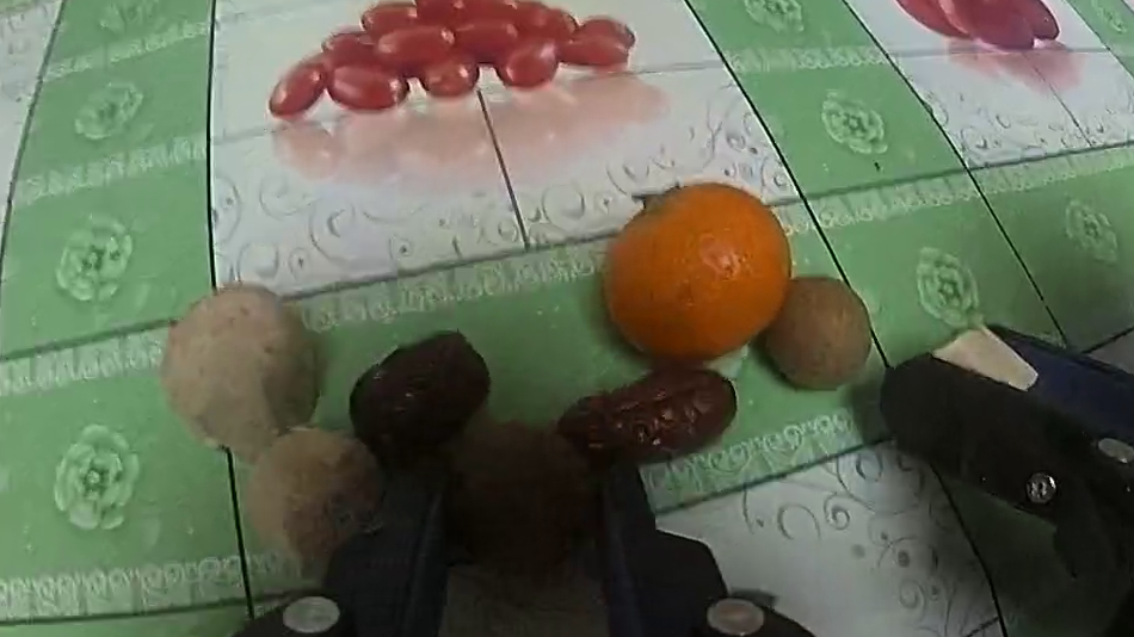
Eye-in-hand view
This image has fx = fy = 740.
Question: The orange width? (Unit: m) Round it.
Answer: About 0.03m.

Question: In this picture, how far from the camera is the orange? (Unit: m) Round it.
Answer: Maybe 0.12m.

